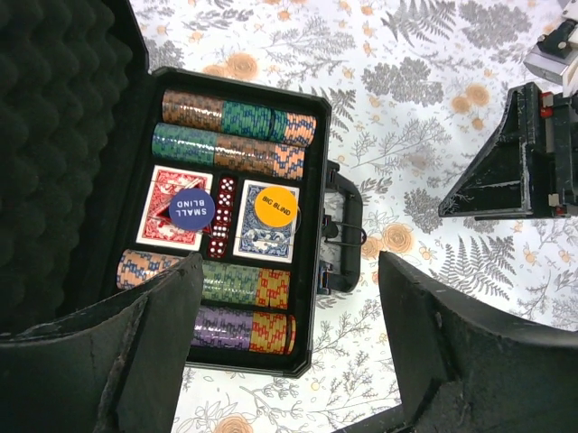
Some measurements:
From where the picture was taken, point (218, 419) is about 35.5 cm away.
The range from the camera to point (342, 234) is 42.2 cm.
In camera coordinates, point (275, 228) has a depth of 39.5 cm.
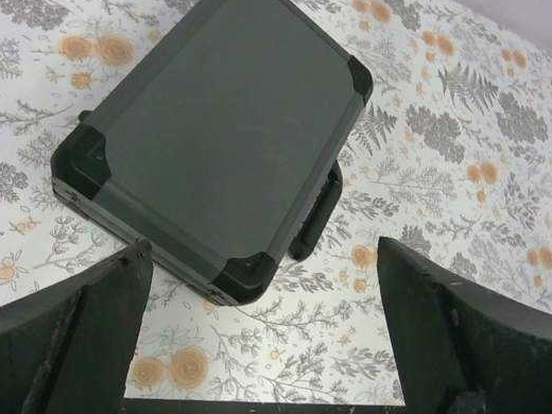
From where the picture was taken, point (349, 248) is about 54.5 cm away.
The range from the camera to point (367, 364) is 51.8 cm.
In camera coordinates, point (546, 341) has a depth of 6.0 cm.
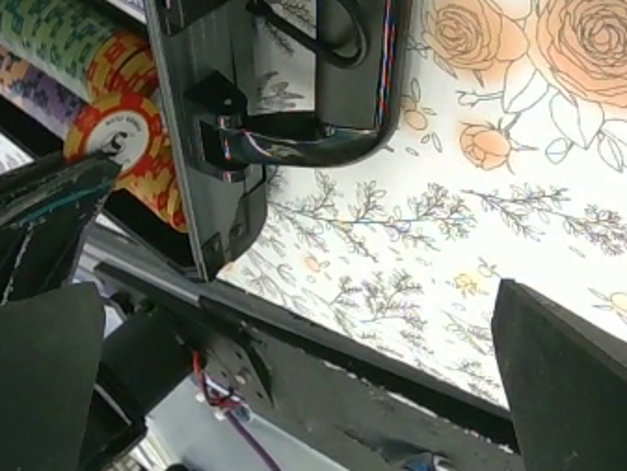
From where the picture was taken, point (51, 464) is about 11.9 cm away.
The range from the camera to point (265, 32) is 26.5 cm.
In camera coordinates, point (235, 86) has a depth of 24.6 cm.
